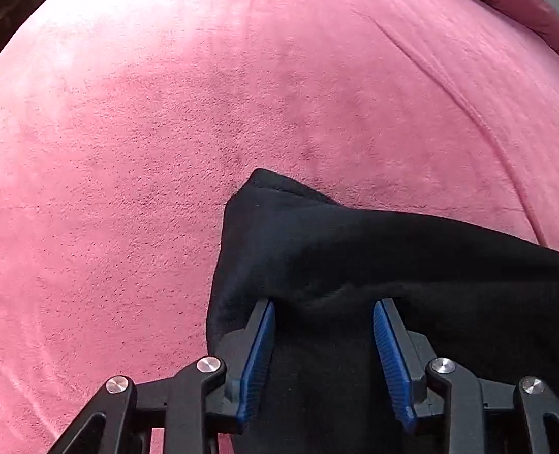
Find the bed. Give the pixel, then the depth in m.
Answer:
(126, 147), 0.187 m

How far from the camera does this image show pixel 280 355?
130 millimetres

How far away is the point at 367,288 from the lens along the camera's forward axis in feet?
0.45

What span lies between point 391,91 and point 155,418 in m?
0.30

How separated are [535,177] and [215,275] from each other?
335 mm

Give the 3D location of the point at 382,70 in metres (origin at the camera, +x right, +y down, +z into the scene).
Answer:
(0.100, -0.159, 0.274)

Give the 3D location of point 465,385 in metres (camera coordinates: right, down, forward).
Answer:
(0.047, 0.042, 0.063)

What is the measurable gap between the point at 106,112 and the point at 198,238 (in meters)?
0.13

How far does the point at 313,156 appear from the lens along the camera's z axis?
0.687ft

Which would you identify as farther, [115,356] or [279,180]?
[279,180]

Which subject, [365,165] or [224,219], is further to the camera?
[365,165]

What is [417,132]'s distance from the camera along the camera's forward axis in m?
0.24

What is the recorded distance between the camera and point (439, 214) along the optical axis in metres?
0.20

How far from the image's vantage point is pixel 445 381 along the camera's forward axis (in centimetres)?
6.7

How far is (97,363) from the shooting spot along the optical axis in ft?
0.41

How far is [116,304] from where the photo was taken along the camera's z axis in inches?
5.56

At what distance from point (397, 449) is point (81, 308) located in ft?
0.55

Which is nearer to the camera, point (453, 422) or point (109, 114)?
point (453, 422)
